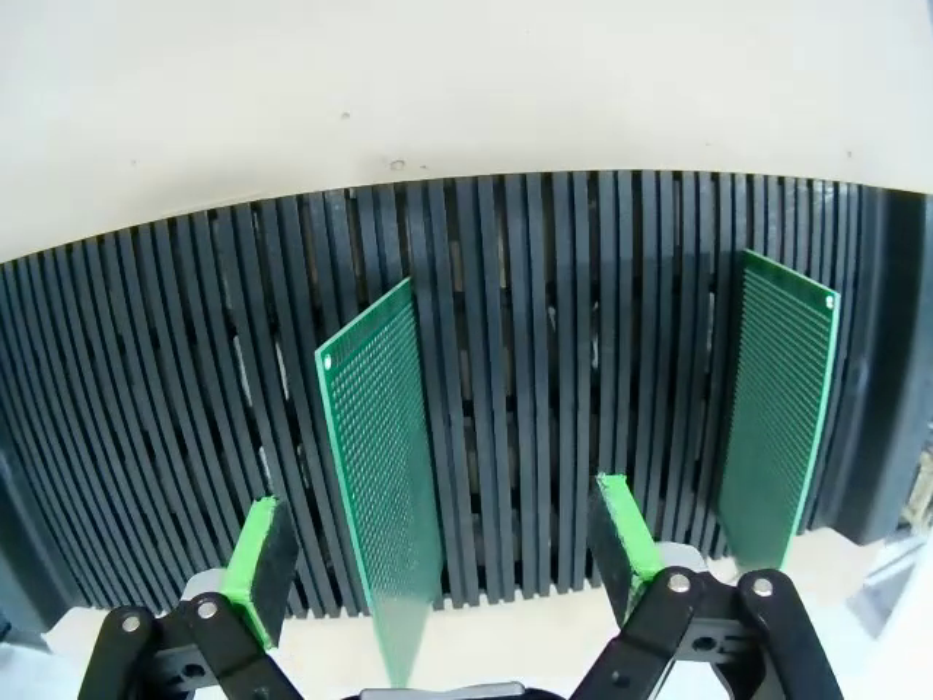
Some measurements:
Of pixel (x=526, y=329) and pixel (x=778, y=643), pixel (x=778, y=643) is higher.
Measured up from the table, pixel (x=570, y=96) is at 0.000 m.
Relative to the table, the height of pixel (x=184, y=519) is 0.022 m.
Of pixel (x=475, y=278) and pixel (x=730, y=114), pixel (x=730, y=114) is lower.
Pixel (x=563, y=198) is 0.022 m above the table.
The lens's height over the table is 0.193 m.
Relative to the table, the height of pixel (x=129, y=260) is 0.021 m.
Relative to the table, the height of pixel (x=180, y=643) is 0.128 m.
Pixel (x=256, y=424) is 0.018 m above the table.
